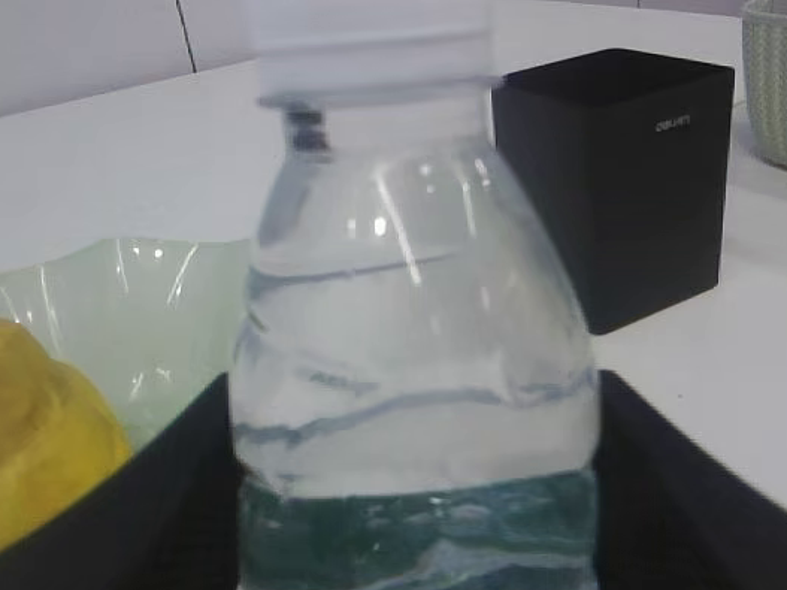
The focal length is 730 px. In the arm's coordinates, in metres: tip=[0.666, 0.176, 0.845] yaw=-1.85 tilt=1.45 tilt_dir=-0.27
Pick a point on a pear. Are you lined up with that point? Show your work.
Pear: at (0, 441)
Going straight down, the gripper lands: below the picture
Offset right in the picture ≈ -0.123 m
Offset up in the picture ≈ 0.067 m
Picture right, in the arm's axes = (cos(yaw), sin(yaw)) = (cos(-1.85), sin(-1.85)) = (-0.276, -0.961)
Picture up, in the arm's axes = (-sin(yaw), cos(yaw)) = (0.961, -0.276)
Move = offset right × picture right + offset up × picture up = -0.123 × (-0.276, -0.961) + 0.067 × (0.961, -0.276) = (0.098, 0.100) m
Target = tip + move = (0.666, 0.176) + (0.098, 0.100) = (0.764, 0.276) m
Length of the move = √(0.098² + 0.100²) = 0.140 m
Lined up (within 0.02 m)? 0.140 ≥ 0.02, so no
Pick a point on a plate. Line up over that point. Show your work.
Plate: at (133, 306)
Going straight down, the gripper lands: below the picture
Offset right in the picture ≈ -0.127 m
Offset up in the picture ≈ 0.176 m
Picture right, in the arm's axes = (cos(yaw), sin(yaw)) = (cos(-1.85), sin(-1.85)) = (-0.276, -0.961)
Picture up, in the arm's axes = (-sin(yaw), cos(yaw)) = (0.961, -0.276)
Move = offset right × picture right + offset up × picture up = -0.127 × (-0.276, -0.961) + 0.176 × (0.961, -0.276) = (0.204, 0.073) m
Target = tip + move = (0.666, 0.176) + (0.204, 0.073) = (0.870, 0.249) m
Length of the move = √(0.204² + 0.073²) = 0.217 m
Lined up before the move (within 0.02 m)? 0.217 ≥ 0.02, so no
